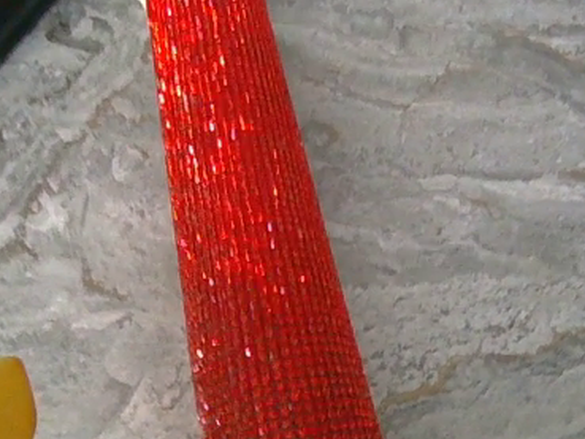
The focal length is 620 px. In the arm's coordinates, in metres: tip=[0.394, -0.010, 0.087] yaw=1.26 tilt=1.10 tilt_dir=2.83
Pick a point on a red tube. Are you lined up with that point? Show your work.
Red tube: at (292, 438)
Going straight down, the gripper lands at: (340, 437)
Error right in the image ≈ -0.008 m
Error up in the image ≈ -0.001 m
Image right, in the arm's axes = (cos(yaw), sin(yaw)) = (cos(1.26), sin(1.26)) = (0.306, 0.952)
Image up, in the arm's axes = (-sin(yaw), cos(yaw)) = (-0.952, 0.306)
Move = error right * image right + error up * image up = -0.008 * (0.306, 0.952) + (-0.001) * (-0.952, 0.306) = (-0.001, -0.008) m
Goal = tip + move = (0.394, -0.010) + (-0.001, -0.008) = (0.393, -0.018) m
Length of the move = sqrt((-0.001)^2 + (-0.008)^2) = 0.008 m
Lined up (within 0.02 m)? 0.008 < 0.02, so yes
